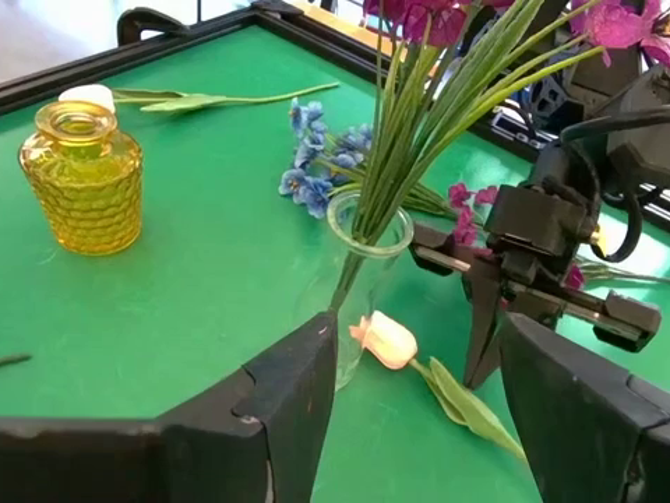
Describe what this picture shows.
Black robot grippers are over a green tabletop with a clear vase holding long green stems and magenta flowers, a yellow textured vase, and several loose flowers lying around.
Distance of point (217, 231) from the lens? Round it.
40 centimeters
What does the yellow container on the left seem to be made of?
It seems to be made of tinted, textured glass.
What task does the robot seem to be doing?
It seems to be arranging artificial flowers in a vase.
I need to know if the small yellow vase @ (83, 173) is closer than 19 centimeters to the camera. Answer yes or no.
No
